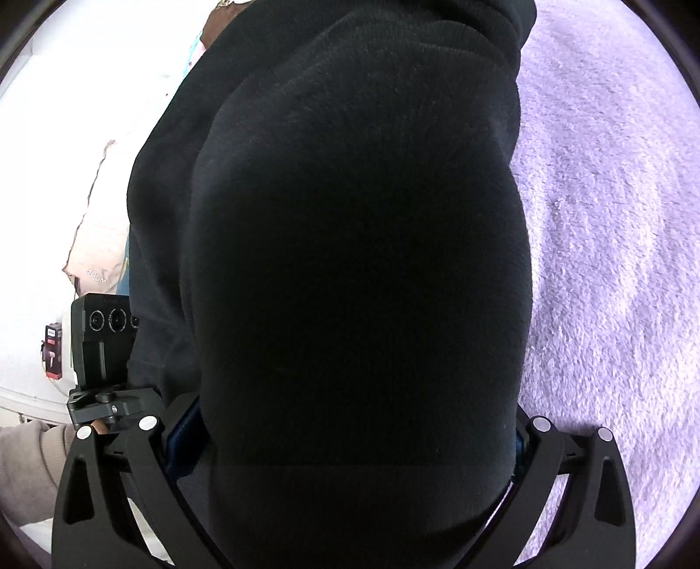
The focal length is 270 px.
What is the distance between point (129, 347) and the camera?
0.139 m

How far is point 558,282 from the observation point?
8.0 cm

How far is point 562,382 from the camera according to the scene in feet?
0.231

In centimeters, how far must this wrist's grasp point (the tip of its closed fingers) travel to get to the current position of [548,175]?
13.5

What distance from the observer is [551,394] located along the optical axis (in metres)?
0.073

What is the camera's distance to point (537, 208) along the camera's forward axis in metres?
0.090

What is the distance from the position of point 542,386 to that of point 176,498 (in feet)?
0.395

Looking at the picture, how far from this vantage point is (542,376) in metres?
0.077

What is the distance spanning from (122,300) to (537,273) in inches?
9.08

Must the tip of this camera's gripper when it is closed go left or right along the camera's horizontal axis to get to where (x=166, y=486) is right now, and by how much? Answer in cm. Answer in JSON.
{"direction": "left", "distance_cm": 4.6}

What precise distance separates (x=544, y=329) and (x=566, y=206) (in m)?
0.053

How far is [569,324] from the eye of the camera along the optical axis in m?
0.073

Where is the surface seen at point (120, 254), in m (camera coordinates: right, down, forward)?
(-0.770, -0.140, 0.704)

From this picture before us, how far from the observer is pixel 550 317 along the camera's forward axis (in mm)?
80

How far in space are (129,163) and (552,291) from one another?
1.143 m

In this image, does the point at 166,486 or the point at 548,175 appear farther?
the point at 548,175

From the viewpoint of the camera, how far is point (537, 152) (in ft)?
0.297

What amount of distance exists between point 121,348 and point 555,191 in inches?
9.95

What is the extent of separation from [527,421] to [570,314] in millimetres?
42

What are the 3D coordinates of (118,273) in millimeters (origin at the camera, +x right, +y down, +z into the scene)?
(-780, -71, 706)

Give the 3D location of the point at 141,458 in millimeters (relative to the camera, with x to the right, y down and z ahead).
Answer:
(-58, 47, 51)
